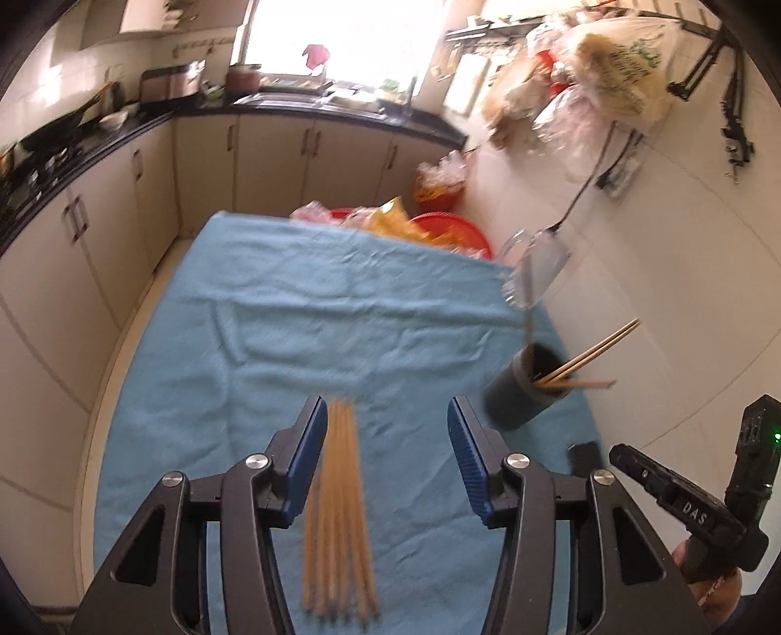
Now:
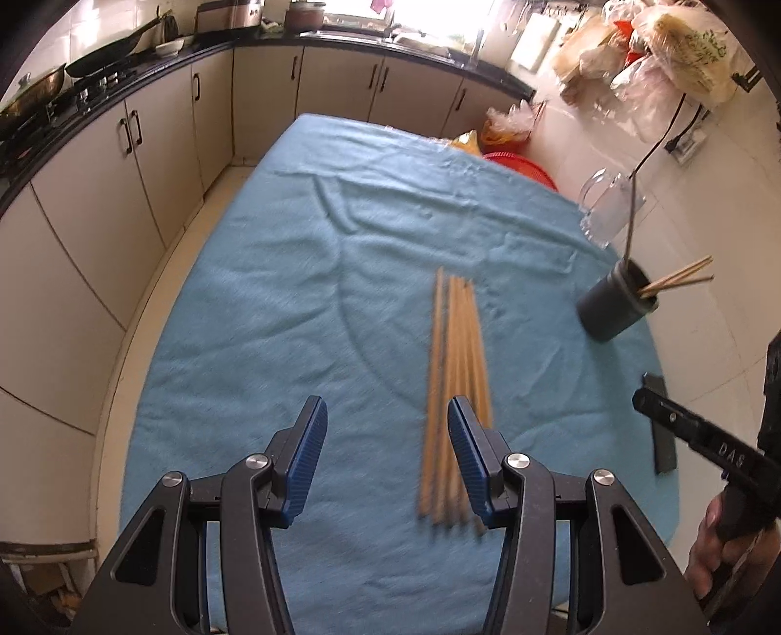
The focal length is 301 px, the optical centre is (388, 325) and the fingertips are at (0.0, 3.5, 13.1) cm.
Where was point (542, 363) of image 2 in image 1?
[430, 471]
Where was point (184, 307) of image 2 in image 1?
[114, 444]
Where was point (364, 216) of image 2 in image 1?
[253, 343]
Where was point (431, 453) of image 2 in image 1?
[311, 563]
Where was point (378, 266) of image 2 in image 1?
[261, 399]
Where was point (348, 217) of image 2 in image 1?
[238, 346]
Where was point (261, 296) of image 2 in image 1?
[168, 435]
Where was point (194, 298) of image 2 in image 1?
[121, 436]
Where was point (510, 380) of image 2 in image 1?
[391, 494]
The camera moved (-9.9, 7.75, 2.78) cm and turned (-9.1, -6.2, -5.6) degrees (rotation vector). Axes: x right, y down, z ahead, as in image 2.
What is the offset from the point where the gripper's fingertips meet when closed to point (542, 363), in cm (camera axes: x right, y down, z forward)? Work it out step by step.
Match in image 1: (430, 471)
Lens distortion: too large to triangulate
Estimated depth ≈ 29.3 cm
Right of the camera ≈ 16.6 cm
Down from the camera ≈ 4.1 cm
Offset = (right, down, depth) - fingertips = (16.6, 4.1, 29.3) - (0.0, 3.5, 13.1) = (16.6, 0.6, 16.2) cm
Would the fingertips close on that exact spot? no
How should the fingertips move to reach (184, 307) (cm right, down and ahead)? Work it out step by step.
Match in image 1: (114, 444)
Lens distortion: too large to triangulate
Estimated depth ≈ 21.7 cm
Right of the camera ≈ -17.7 cm
Down from the camera ≈ -1.5 cm
Offset = (right, down, depth) - fingertips = (-17.7, -1.5, 21.7) - (0.0, 3.5, 13.1) = (-17.7, -5.0, 8.6) cm
Would the fingertips close on that exact spot? no
